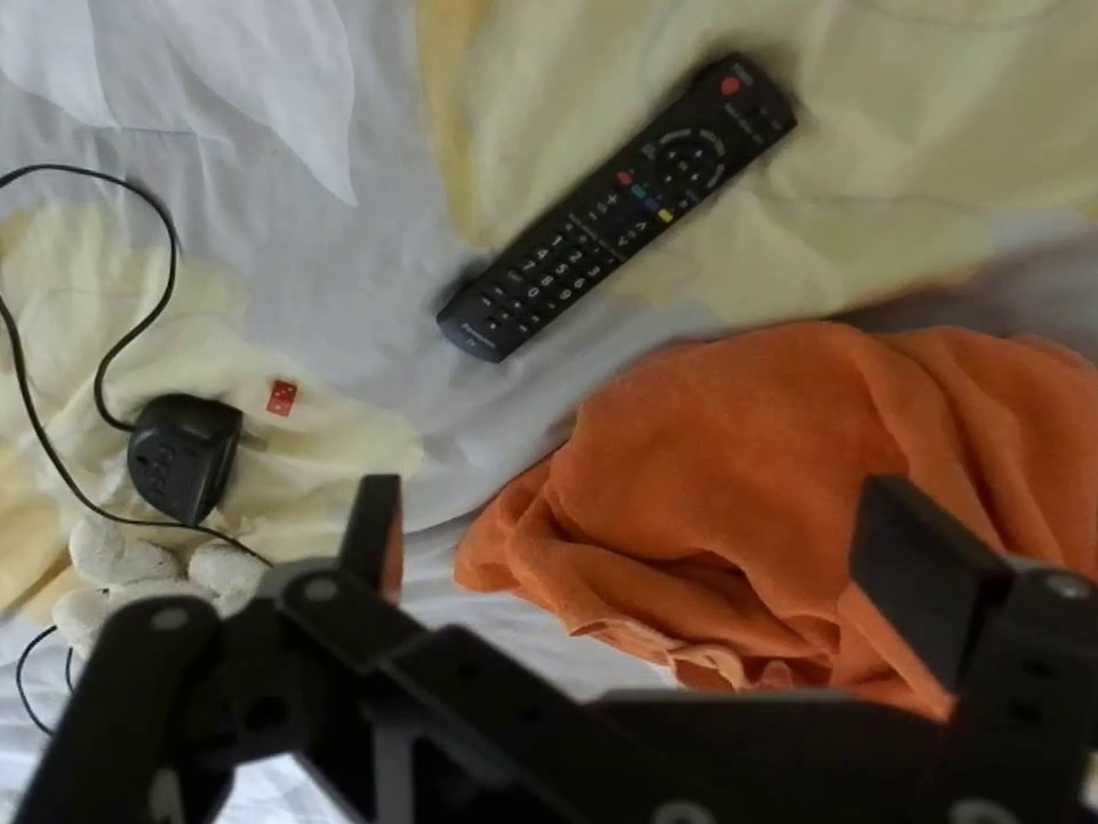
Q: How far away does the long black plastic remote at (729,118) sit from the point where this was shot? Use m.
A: Around 0.391 m.
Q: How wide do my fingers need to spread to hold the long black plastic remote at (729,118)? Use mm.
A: Around 46 mm across.
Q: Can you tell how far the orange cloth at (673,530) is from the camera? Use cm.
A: 44.1 cm or so.
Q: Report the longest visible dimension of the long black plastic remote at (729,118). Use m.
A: I'd say 0.209 m.
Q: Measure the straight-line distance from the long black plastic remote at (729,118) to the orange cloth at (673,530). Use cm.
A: approx 20.5 cm
